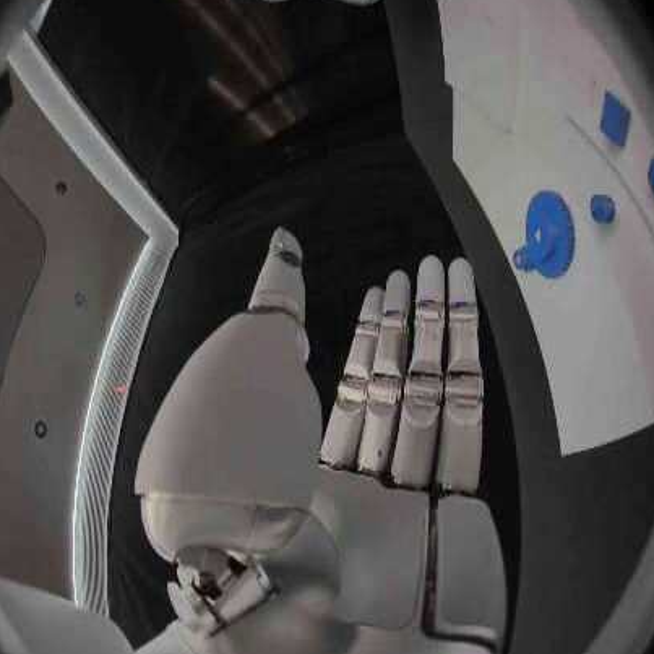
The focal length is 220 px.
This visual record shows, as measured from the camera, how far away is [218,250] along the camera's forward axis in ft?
3.970

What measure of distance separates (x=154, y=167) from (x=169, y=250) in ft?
1.755

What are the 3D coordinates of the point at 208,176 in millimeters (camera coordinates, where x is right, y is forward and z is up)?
(-778, 1226, 827)

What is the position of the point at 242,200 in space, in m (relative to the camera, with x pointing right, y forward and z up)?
(-0.541, 1.295, 0.672)

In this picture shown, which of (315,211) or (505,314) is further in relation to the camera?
(315,211)

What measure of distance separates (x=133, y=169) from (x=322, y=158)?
4.505ft

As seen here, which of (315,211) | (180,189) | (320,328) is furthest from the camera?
(180,189)

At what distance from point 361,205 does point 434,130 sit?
573 millimetres

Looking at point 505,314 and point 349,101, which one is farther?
point 349,101

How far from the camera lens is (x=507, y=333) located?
0.849 ft

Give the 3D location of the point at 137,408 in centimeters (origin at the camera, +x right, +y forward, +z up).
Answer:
(-127.0, 109.5, -42.4)

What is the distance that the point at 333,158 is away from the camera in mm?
1096

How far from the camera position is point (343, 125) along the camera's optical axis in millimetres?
1005

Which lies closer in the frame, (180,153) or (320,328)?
(320,328)

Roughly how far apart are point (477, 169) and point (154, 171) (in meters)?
1.823

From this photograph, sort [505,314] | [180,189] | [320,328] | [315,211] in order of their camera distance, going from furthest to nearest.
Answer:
[180,189]
[315,211]
[320,328]
[505,314]

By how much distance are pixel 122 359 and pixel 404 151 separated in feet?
6.857

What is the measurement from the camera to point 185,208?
4.617ft

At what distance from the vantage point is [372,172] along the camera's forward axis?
960 mm

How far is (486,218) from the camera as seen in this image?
255mm

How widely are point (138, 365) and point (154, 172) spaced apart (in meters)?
1.133

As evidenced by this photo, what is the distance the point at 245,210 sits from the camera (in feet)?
4.060

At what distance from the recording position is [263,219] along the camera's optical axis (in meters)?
1.131
